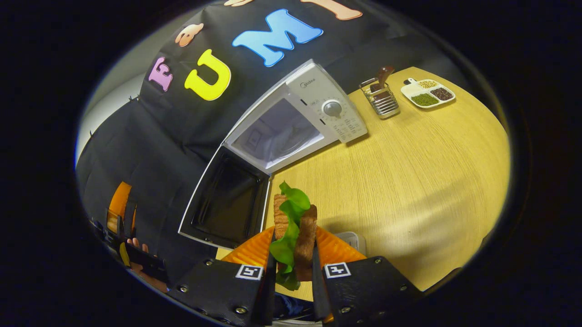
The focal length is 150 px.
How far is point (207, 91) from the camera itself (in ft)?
1.986

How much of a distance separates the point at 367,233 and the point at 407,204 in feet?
0.309

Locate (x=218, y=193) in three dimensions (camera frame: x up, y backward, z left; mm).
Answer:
(-85, -358, 204)

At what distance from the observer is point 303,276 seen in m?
0.080

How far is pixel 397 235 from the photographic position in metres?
0.170

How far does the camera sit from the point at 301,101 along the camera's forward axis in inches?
12.70

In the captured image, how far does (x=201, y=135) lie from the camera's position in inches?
32.60

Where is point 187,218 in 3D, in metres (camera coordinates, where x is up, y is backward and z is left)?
(-0.136, -0.249, 0.242)

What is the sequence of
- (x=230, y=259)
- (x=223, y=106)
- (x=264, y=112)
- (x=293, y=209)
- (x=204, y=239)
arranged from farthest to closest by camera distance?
(x=223, y=106) → (x=264, y=112) → (x=204, y=239) → (x=293, y=209) → (x=230, y=259)

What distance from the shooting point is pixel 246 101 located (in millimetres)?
661

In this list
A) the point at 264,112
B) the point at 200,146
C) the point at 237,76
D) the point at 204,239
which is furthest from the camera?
the point at 200,146

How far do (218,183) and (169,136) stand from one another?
0.933 m

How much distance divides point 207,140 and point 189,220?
777 millimetres

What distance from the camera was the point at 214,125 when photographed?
2.572 feet

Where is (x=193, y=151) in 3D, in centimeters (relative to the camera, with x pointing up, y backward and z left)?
(13.4, -90.8, 75.1)

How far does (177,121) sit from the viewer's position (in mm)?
742

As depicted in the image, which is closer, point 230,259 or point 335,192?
point 230,259

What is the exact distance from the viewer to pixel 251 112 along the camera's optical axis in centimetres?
34.0

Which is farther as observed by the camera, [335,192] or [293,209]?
[335,192]

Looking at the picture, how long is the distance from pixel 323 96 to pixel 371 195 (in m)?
0.256

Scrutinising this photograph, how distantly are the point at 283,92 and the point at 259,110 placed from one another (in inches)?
3.23

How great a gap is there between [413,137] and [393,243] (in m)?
0.257

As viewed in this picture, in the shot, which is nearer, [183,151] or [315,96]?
[315,96]
